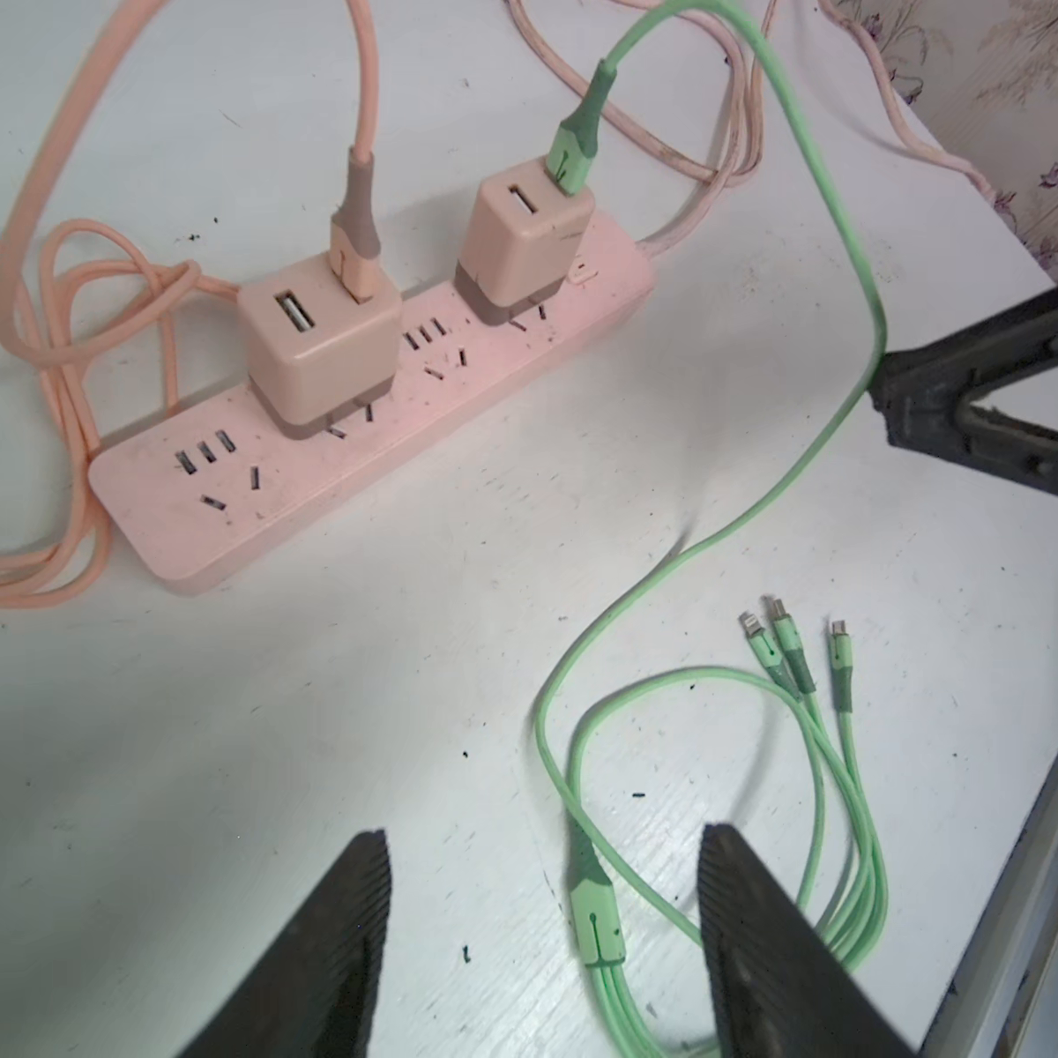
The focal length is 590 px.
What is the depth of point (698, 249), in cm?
33.1
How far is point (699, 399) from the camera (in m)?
0.295
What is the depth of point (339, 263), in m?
0.158
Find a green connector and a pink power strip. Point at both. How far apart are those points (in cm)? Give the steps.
Green connector: at (575, 137), depth ≈ 18.8 cm
Pink power strip: at (211, 487), depth ≈ 18.2 cm
Difference in the image plane ≈ 15.3 cm
Depth difference = 18.8 - 18.2 = 0.6 cm
Total distance = sqrt(difference in the image plane^2 + depth difference^2) = sqrt(15.3^2 + 0.6^2) = 15.3 cm
